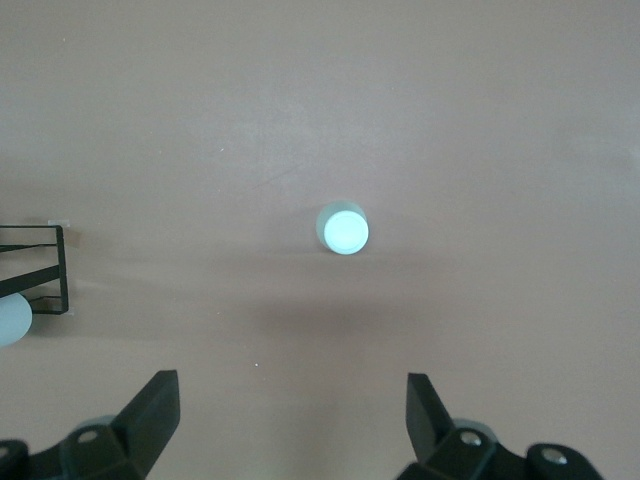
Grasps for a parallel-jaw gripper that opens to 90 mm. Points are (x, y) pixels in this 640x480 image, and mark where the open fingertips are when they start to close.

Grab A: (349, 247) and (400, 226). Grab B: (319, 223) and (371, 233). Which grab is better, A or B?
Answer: B

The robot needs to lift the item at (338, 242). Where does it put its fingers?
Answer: [[321, 248], [368, 213]]

